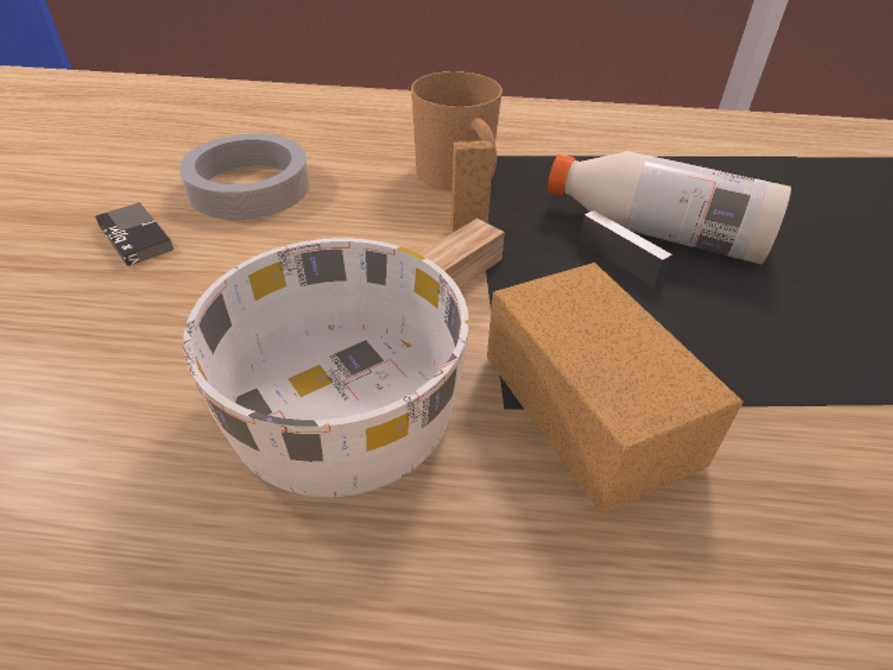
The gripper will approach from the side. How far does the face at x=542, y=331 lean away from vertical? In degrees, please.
About 90°
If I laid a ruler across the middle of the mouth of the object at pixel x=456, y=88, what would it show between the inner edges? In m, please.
About 0.070 metres
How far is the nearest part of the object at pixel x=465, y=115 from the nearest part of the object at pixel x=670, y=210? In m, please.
About 0.041 metres
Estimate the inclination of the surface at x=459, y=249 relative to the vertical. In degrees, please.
About 90°
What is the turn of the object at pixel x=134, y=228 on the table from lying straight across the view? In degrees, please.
About 51°
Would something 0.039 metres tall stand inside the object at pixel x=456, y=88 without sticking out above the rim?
Yes
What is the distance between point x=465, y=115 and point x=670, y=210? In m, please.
About 0.168 metres
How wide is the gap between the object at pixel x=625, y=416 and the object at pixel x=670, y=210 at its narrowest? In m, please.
About 0.106 metres
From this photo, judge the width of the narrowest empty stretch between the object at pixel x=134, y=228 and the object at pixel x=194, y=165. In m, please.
About 0.033 metres
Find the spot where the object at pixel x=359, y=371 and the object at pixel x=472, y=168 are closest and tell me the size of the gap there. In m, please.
About 0.110 metres
